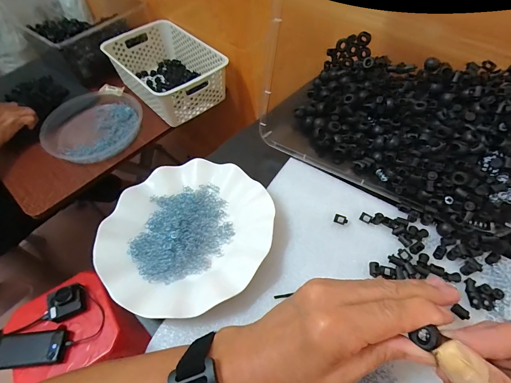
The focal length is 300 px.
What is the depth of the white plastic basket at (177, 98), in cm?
77.7
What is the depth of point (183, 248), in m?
0.30
